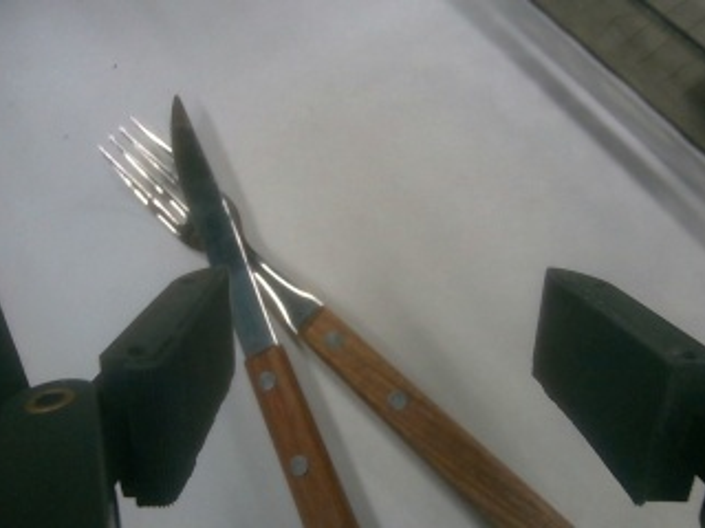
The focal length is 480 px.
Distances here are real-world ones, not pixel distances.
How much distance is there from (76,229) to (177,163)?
0.163 feet

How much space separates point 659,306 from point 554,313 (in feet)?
0.294

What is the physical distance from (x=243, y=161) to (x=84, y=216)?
0.221ft

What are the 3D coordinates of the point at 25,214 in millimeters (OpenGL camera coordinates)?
(-133, 20, -191)

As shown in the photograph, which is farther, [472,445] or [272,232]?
[272,232]

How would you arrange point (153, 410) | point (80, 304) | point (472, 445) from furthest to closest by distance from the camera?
point (80, 304), point (472, 445), point (153, 410)

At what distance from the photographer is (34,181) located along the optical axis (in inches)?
7.68

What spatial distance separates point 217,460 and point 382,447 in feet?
0.178

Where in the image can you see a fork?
[316, 320]

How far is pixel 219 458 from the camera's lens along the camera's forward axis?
15.6cm

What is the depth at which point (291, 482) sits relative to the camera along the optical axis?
141 mm

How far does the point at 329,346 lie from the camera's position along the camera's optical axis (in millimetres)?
150

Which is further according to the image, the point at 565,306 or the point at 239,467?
the point at 239,467

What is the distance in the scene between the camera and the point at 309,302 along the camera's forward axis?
0.161m

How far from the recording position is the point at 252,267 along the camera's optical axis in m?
0.170

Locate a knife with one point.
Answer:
(239, 298)

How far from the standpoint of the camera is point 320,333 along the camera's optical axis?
0.498 feet

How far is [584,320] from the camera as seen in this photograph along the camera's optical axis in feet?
0.274

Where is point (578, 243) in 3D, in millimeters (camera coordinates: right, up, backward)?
(77, 7, -166)
